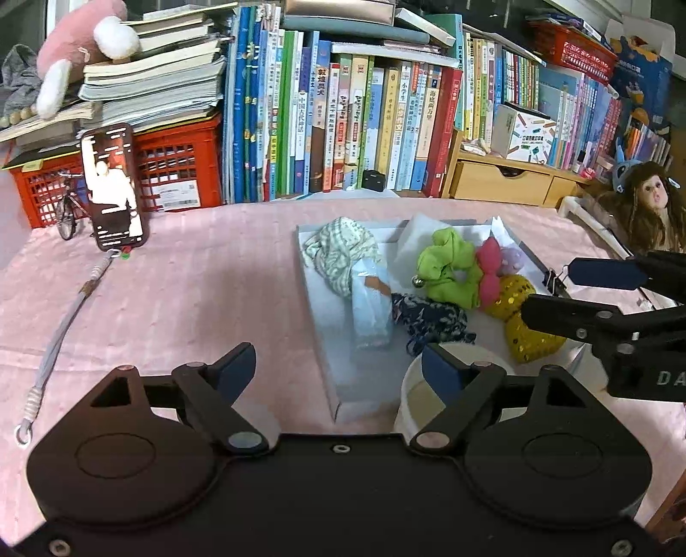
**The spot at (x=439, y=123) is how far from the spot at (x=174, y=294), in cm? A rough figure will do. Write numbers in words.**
Forty-six centimetres

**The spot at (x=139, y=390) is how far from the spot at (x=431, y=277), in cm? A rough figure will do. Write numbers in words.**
Twenty-six centimetres

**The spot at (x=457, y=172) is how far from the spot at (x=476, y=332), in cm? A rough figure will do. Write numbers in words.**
Thirty-two centimetres

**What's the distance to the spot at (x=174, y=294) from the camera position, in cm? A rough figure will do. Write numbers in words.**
Thirty centimetres

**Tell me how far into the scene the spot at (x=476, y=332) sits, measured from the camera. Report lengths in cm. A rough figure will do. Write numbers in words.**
Twenty-nine centimetres

